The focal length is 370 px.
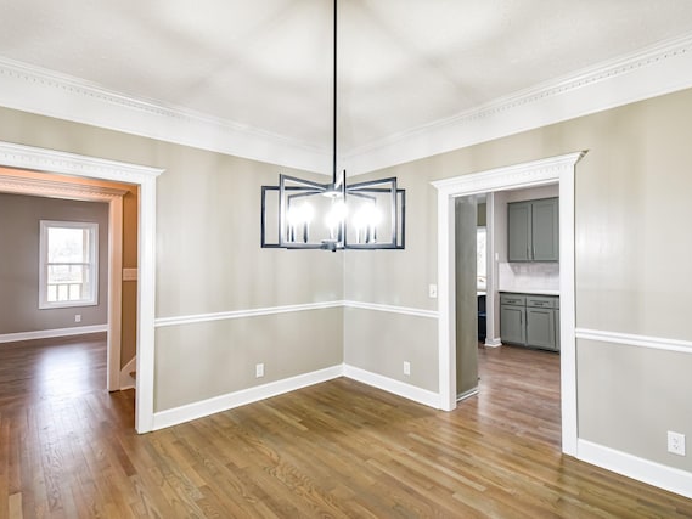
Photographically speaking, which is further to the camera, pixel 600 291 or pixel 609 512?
pixel 600 291

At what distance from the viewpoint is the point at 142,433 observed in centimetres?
310

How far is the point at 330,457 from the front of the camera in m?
2.80

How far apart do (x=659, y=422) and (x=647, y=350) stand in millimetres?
452

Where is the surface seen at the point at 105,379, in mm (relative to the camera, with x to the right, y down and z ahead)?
(-3007, 1502, 4568)

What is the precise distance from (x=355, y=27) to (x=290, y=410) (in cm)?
325

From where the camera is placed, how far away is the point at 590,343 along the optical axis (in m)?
2.76

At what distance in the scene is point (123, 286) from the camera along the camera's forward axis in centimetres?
424

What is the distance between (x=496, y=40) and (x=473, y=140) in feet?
3.87

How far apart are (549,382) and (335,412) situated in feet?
8.82

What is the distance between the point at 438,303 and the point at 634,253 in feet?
5.27

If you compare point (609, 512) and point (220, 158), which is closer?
point (609, 512)

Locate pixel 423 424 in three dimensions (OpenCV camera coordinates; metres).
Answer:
(0.69, 1.48, 3.36)

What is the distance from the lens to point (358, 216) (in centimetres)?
218

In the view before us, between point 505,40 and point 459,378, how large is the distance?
307 cm

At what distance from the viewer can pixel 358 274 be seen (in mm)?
4557

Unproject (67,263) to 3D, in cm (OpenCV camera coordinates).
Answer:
(-538, 7, 704)

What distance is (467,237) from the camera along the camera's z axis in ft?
13.5

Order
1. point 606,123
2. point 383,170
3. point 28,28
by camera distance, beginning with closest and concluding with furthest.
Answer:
1. point 28,28
2. point 606,123
3. point 383,170

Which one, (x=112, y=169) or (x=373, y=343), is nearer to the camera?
(x=112, y=169)

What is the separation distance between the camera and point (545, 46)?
237 cm

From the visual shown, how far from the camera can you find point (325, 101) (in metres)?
3.19

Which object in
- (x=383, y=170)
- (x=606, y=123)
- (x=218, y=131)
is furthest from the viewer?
(x=383, y=170)
